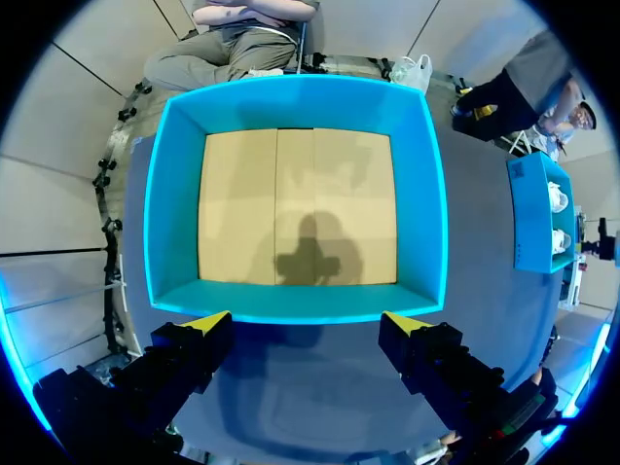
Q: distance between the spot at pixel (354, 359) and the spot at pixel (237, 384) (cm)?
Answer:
25.7
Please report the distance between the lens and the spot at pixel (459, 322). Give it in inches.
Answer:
13.6
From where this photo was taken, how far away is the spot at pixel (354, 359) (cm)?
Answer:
33.9
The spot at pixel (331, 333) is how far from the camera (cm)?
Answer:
34.0
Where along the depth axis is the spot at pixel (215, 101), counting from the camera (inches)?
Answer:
9.5
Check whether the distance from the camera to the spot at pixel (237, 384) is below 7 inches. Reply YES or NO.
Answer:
NO
